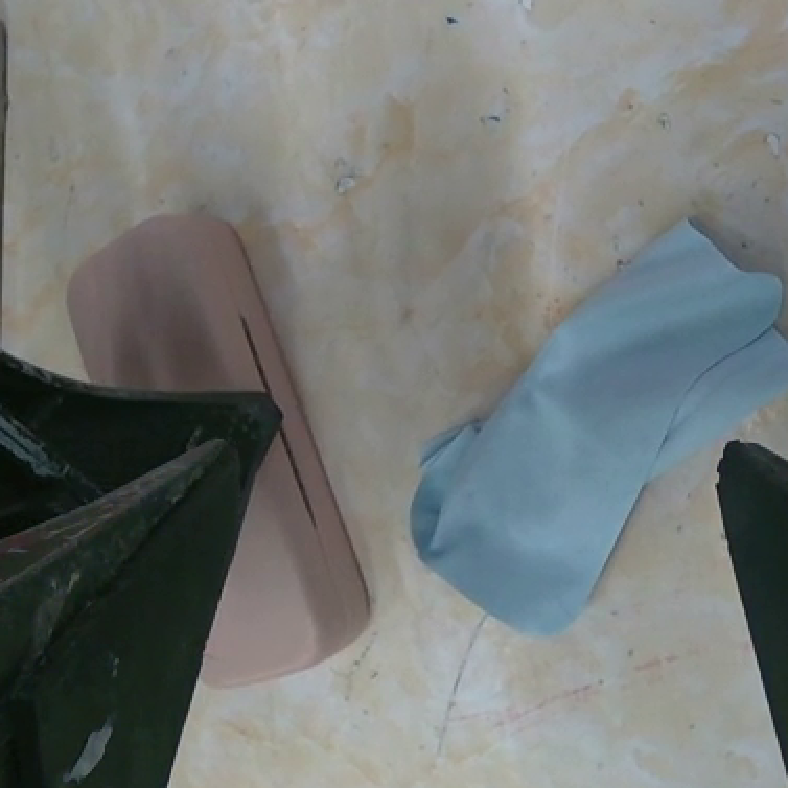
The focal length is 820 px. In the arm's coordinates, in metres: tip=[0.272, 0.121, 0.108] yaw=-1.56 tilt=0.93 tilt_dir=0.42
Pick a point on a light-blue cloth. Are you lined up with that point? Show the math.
Light-blue cloth: pixel (676, 350)
Going straight down, the gripper lands at: (634, 407)
Error right in the image: about 0.011 m
Error up in the image: about 0.016 m
Image right, in the arm's axes = (cos(yaw), sin(yaw)) = (cos(-1.56), sin(-1.56)) = (0.011, -1.000)
Image up, in the arm's axes = (-sin(yaw), cos(yaw)) = (1.000, 0.011)
Move = error right * image right + error up * image up = 0.011 * (0.011, -1.000) + 0.016 * (1.000, 0.011) = (0.016, -0.011) m
Target = tip + move = (0.272, 0.121) + (0.016, -0.011) = (0.288, 0.110) m
Length of the move = sqrt(0.016^2 + (-0.011)^2) = 0.019 m
Lined up (within 0.02 m)? 0.019 < 0.02, so yes
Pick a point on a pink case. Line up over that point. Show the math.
Pink case: pixel (168, 316)
Going straight down, the gripper lands at: (634, 407)
Error right in the image: about -0.160 m
Error up in the image: about 0.023 m
Image right, in the arm's axes = (cos(yaw), sin(yaw)) = (cos(-1.56), sin(-1.56)) = (0.011, -1.000)
Image up, in the arm's axes = (-sin(yaw), cos(yaw)) = (1.000, 0.011)
Move = error right * image right + error up * image up = -0.160 * (0.011, -1.000) + 0.023 * (1.000, 0.011) = (0.021, 0.160) m
Target = tip + move = (0.272, 0.121) + (0.021, 0.160) = (0.293, 0.281) m
Length of the move = sqrt(0.021^2 + 0.160^2) = 0.161 m
Lined up to begin with (within 0.02 m)? 0.161 >= 0.02, so no
